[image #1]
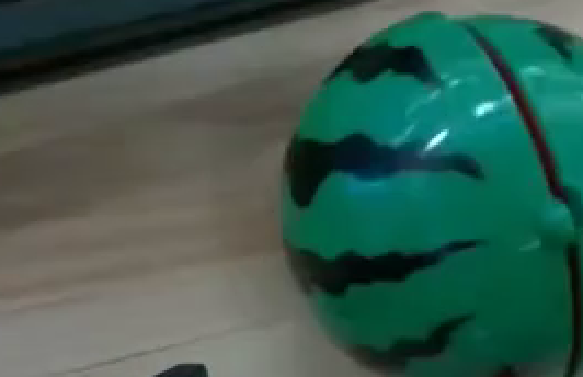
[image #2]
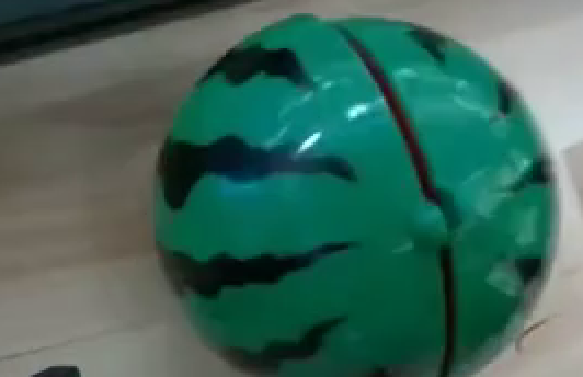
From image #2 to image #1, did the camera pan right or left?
left
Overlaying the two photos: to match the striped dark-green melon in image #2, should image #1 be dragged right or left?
left
